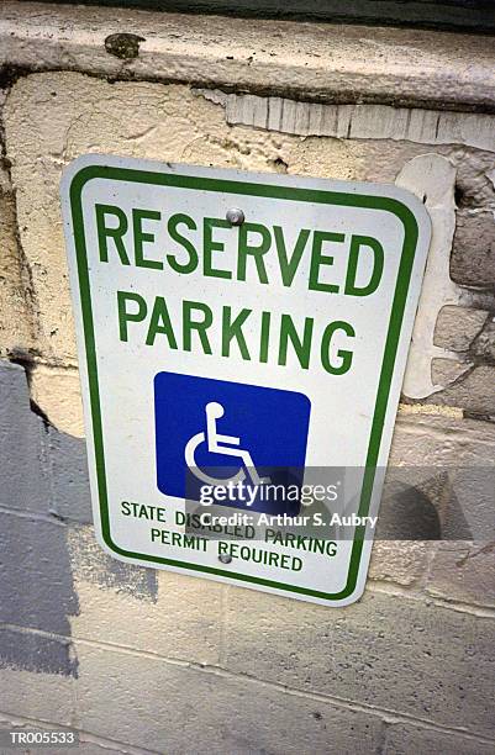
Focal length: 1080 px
Question: I'd like to know the width of the parking sign at pixel (241, 367).
Answer: 13.4 in

Question: Distance of the parking sign at pixel (241, 367) from the lens?
Answer: 44.0 in

